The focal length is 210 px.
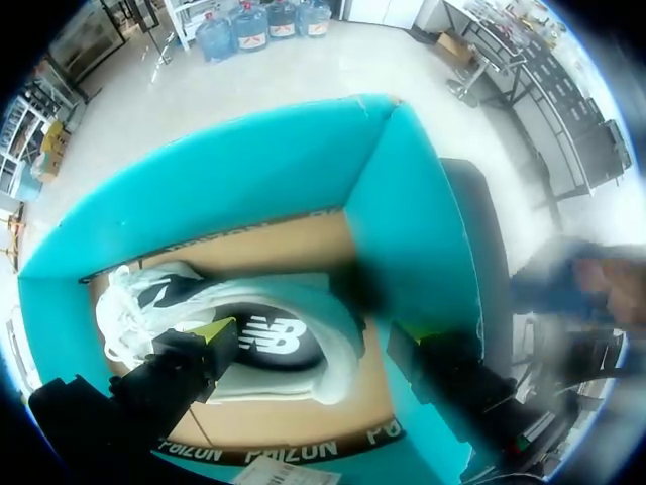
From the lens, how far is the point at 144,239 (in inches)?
5.51

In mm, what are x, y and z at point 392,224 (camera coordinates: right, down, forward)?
(44, -12, 119)

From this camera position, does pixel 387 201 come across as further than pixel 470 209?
No

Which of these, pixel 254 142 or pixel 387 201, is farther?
pixel 387 201

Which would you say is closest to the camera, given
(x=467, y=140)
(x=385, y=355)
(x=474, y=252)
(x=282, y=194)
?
(x=282, y=194)

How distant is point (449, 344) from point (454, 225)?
50mm

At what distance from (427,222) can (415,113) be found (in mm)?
48

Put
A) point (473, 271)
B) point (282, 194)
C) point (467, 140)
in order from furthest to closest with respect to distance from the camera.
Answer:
point (467, 140) > point (282, 194) > point (473, 271)

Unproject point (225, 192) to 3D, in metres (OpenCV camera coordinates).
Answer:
(-0.053, -0.031, 0.114)

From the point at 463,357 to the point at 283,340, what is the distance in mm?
130

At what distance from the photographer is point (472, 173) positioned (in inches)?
9.84

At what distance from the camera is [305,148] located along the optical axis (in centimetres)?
9.3

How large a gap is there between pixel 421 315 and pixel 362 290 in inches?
4.06

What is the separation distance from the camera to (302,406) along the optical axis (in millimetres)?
189

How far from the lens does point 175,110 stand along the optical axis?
28.5 cm

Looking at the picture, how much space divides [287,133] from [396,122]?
0.048 m

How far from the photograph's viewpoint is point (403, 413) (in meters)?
0.162

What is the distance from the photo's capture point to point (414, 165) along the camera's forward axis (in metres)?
0.080

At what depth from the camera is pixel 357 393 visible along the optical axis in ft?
0.637

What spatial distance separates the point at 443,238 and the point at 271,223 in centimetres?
16.2

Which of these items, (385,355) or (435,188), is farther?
(385,355)

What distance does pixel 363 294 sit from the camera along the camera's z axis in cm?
20.8

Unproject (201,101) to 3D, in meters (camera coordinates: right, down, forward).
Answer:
(-0.212, -0.266, 0.287)
